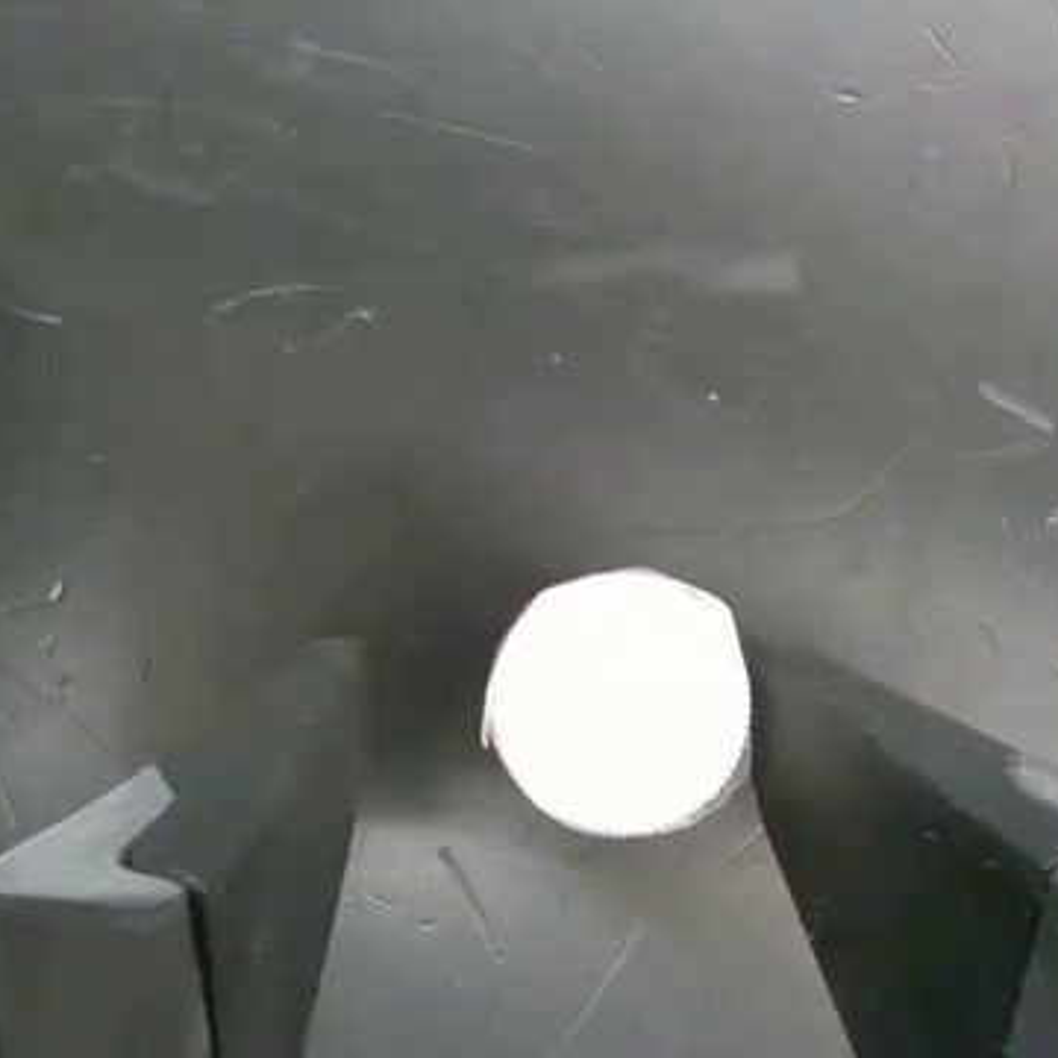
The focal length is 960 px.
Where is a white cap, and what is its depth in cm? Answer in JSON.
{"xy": [618, 695], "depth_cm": 9.0}
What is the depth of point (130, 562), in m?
0.161
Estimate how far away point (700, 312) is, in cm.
15.9
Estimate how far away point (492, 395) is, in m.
0.160
